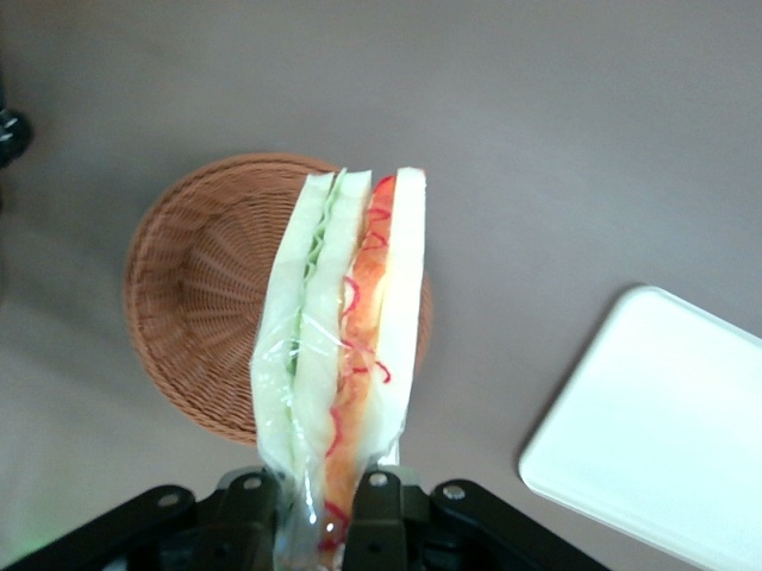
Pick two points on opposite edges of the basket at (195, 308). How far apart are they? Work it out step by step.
Actual size ≈ 26.3 cm
Edges: (175, 405), (250, 155)
Size in pixels = √((250 - 175)² + (405 - 155)²) = 261 px
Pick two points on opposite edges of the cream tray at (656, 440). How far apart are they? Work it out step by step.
Actual size ≈ 27.1 cm
Edges: (630, 535), (726, 324)
Size in pixels = √((726 - 630)² + (535 - 324)²) = 232 px
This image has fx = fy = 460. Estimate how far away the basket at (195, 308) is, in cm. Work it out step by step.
Distance = focal length · actual size / size in pixels = 460 · 26.3 / 261 = 46.4 cm
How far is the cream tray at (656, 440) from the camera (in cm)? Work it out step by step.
Distance = focal length · actual size / size in pixels = 460 · 27.1 / 232 = 53.7 cm
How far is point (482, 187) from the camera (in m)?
0.463
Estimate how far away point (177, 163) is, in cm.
46.5
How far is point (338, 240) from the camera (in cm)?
16.2
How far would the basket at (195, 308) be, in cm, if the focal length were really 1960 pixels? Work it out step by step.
Distance = focal length · actual size / size in pixels = 1960 · 26.3 / 261 = 197.5 cm
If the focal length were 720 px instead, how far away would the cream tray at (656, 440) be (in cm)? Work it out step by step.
Distance = focal length · actual size / size in pixels = 720 · 27.1 / 232 = 84.1 cm
